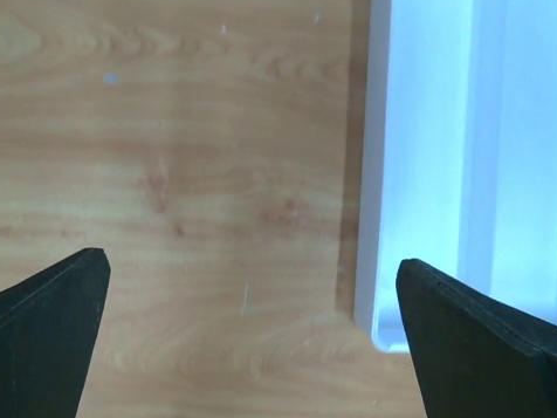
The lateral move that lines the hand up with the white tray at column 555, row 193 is 0.221 m right.
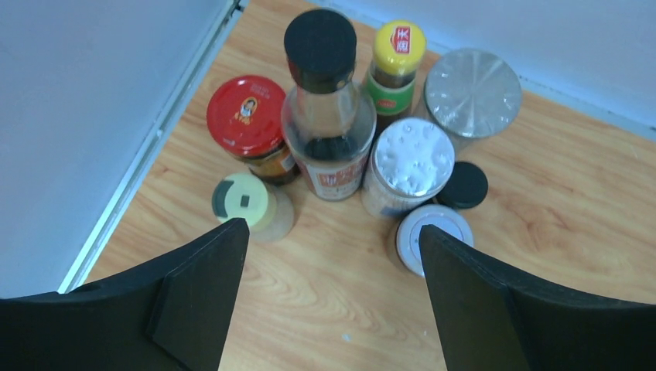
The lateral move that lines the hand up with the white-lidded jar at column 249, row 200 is 0.070 m left.
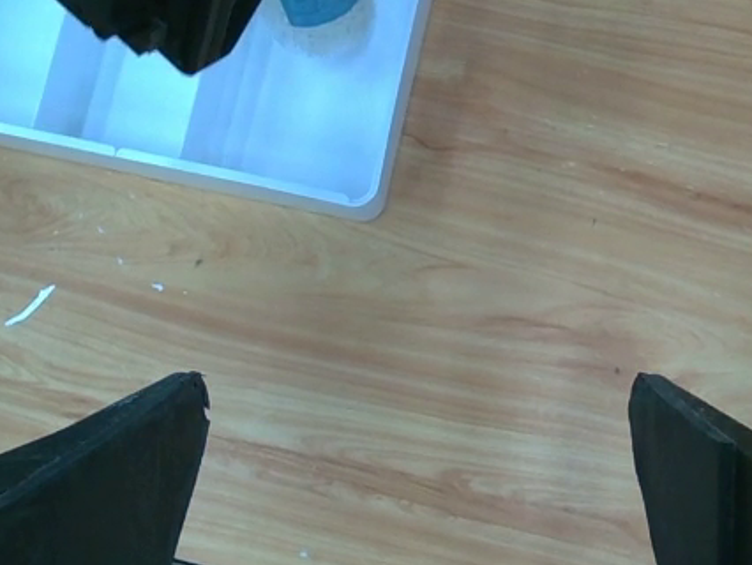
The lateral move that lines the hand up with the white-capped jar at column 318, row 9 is 0.054 m left.
